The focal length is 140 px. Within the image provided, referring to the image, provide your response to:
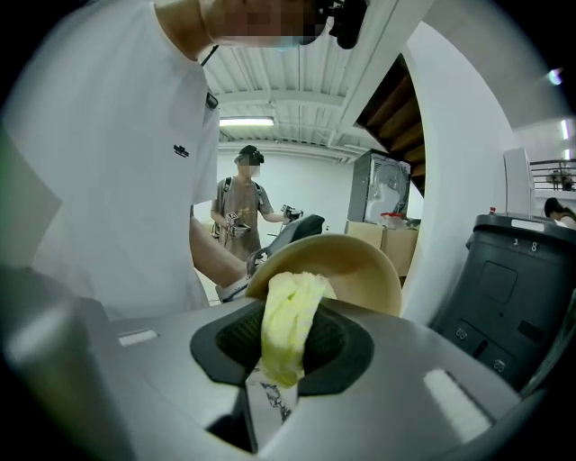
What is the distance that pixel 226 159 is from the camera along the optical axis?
137.51 inches

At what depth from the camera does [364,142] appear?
2.442 meters

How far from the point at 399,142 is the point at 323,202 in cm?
217.0

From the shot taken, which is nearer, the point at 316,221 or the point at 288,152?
the point at 316,221

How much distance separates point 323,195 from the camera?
3441mm

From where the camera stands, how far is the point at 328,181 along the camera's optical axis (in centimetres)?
340.7

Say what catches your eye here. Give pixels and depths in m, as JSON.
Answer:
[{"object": "cloth", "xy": [290, 306], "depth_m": 0.081}]

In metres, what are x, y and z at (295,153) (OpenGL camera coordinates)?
(0.222, 2.010, -3.397)

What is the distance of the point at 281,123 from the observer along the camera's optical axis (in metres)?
2.411

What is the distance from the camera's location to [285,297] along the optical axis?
84 mm

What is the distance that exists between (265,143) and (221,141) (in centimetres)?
128.8

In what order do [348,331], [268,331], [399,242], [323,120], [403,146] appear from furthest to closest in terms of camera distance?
[323,120], [403,146], [399,242], [268,331], [348,331]

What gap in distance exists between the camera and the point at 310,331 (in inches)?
3.13

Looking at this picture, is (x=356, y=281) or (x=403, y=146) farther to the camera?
(x=403, y=146)

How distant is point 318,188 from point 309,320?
3.627 m

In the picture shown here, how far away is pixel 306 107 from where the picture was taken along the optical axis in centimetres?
184.6

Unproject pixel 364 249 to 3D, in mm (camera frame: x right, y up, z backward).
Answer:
(49, -14, -78)

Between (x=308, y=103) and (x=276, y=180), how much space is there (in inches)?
84.08
